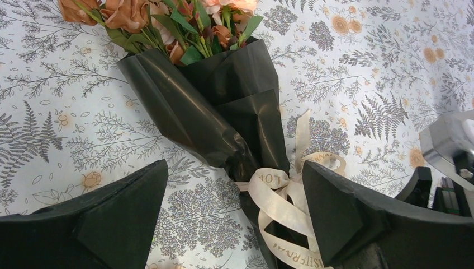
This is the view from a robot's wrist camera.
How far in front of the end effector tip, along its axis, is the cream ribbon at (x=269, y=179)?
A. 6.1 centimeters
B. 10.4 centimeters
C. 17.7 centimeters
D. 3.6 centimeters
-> A
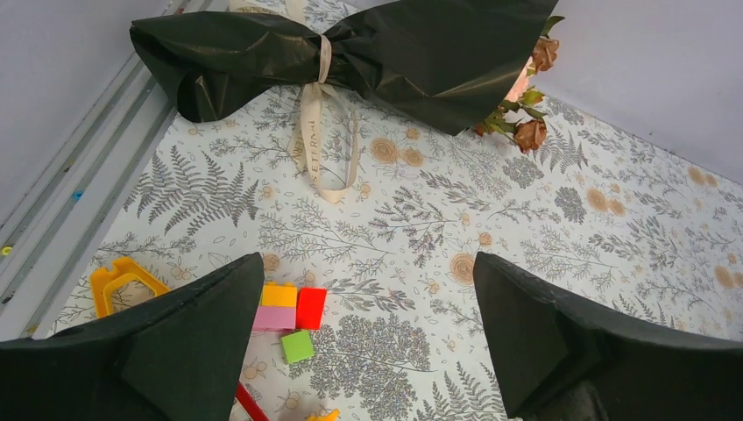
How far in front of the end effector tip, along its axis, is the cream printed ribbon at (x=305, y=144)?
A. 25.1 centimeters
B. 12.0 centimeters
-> A
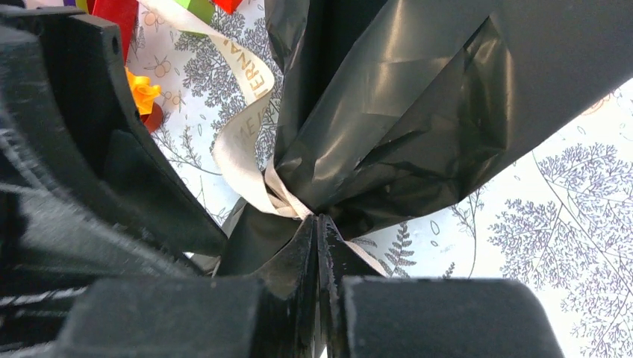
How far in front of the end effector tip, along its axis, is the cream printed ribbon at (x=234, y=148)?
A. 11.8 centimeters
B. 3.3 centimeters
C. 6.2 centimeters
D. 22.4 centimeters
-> B
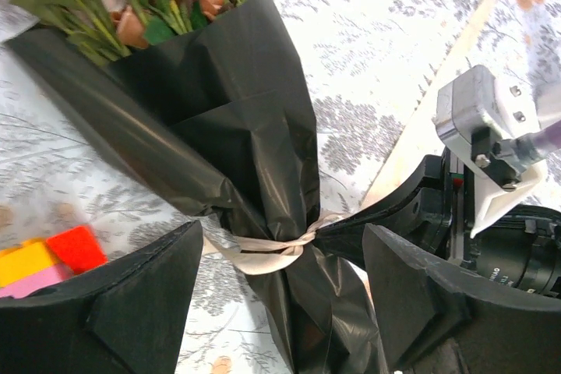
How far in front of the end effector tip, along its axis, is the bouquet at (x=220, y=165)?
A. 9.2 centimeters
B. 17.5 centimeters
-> A
